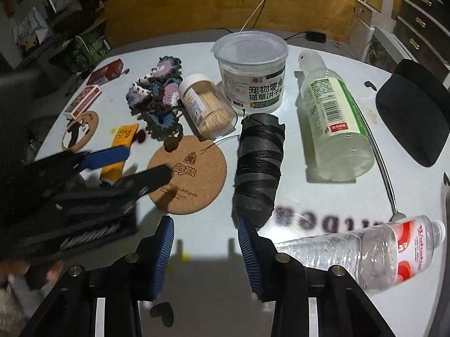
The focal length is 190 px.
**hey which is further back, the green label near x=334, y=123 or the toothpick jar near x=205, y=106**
the toothpick jar

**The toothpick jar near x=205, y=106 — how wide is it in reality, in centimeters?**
approximately 4.6 cm

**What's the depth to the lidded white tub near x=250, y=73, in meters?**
approximately 0.179 m

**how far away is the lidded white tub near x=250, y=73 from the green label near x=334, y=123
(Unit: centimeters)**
approximately 9.8 cm

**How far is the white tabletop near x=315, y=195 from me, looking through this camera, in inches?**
approximately 7.1 in

